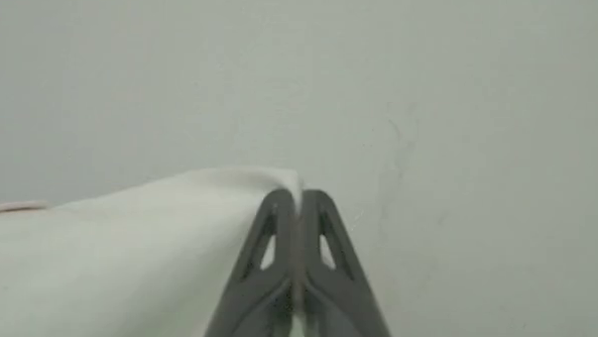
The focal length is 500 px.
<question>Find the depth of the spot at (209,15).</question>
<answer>Depth: 22.0 cm.</answer>
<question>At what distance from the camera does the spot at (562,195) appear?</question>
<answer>I'd say 24.8 cm.</answer>
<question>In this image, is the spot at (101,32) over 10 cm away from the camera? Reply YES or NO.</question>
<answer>YES.</answer>
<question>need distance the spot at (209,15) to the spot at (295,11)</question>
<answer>Roughly 3.9 cm.</answer>
